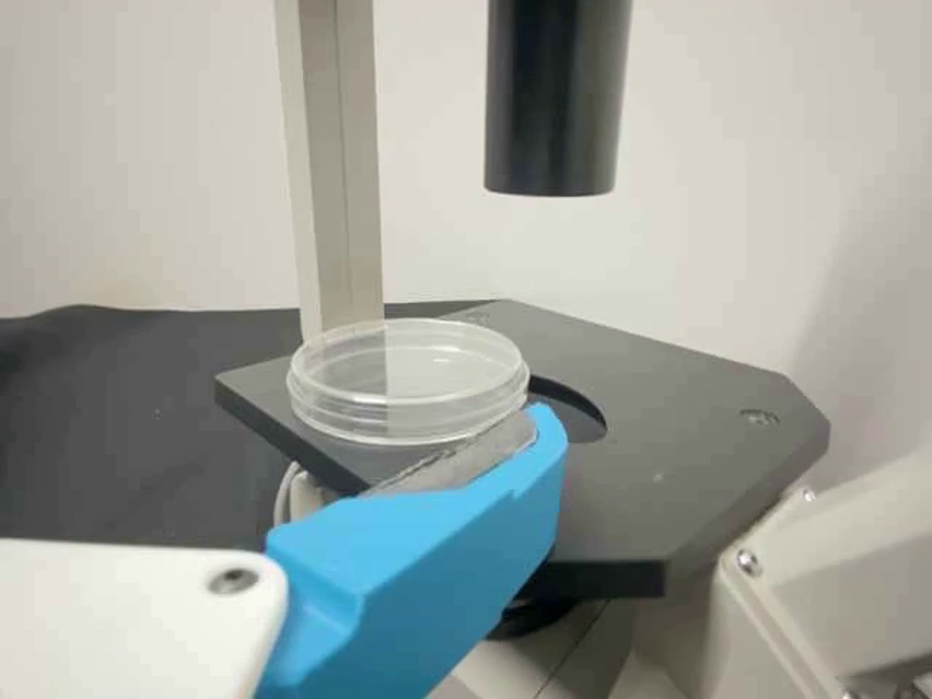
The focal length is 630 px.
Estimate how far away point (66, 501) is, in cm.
50.5
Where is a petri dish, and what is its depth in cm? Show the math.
Pixel: (405, 382)
Edges: (287, 382), (527, 382)
Size in pixels = 527 - 287 = 240 px
Real size ≈ 8.7 cm
Distance = focal length * real size / size in pixels = 630 * 8.7 / 240 = 22.8 cm
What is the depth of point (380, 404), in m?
0.208
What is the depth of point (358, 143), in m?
0.306
